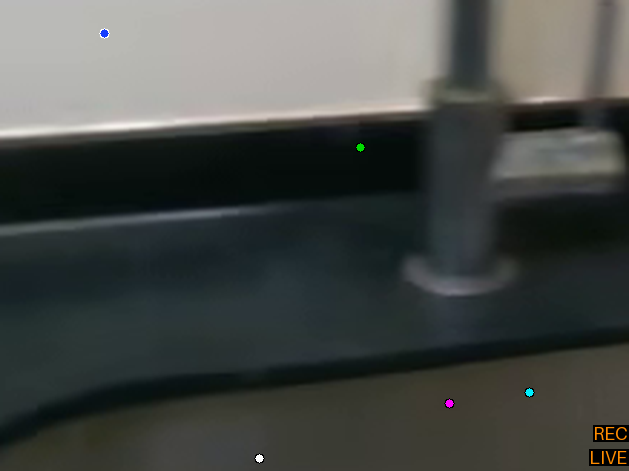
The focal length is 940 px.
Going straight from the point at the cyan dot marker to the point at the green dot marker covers 17 centimeters.
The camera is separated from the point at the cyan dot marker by 41 centimeters.
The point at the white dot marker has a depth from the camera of 41 centimeters.
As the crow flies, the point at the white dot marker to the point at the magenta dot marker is 8 centimeters.
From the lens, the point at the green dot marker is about 51 centimeters away.
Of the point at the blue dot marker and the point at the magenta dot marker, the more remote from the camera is the point at the blue dot marker.
